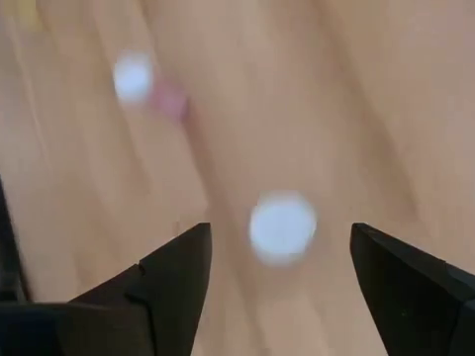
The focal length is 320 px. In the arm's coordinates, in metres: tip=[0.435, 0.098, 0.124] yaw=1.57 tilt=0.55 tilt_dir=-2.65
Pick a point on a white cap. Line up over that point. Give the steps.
White cap: pixel (282, 226)
Where the gripper would land: (318, 227)
Error right in the picture ≈ -0.026 m
Error up in the picture ≈ 0.000 m
Picture right, in the arm's axes = (cos(yaw), sin(yaw)) = (cos(1.57), sin(1.57)) = (0.001, 1.000)
Picture up, in the arm's axes = (-sin(yaw), cos(yaw)) = (-1.000, 0.001)
Move = error right · picture right + error up · picture up = -0.026 · (0.001, 1.000) + 0.000 · (-1.000, 0.001) = (0.000, -0.026) m
Target = tip + move = (0.435, 0.098) + (0.000, -0.026) = (0.435, 0.072) m
Length of the move = √(0.000² + (-0.026)²) = 0.026 m
Lined up before moving (within 0.02 m)? 0.026 ≥ 0.02, so no
